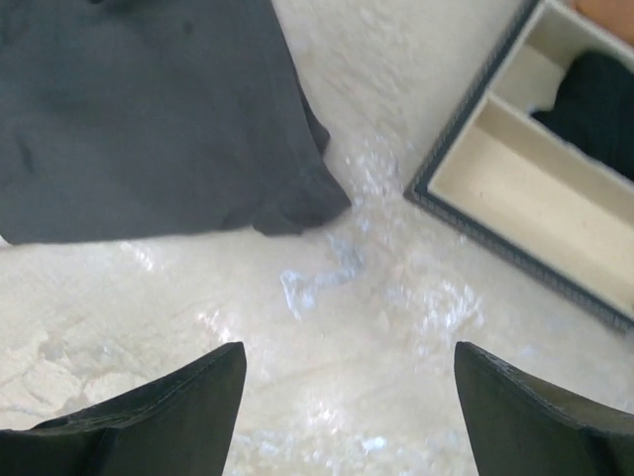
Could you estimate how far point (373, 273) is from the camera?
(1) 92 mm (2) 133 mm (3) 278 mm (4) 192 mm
(3) 278 mm

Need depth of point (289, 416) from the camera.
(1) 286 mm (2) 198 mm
(1) 286 mm

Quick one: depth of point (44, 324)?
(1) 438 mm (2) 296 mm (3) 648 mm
(2) 296 mm

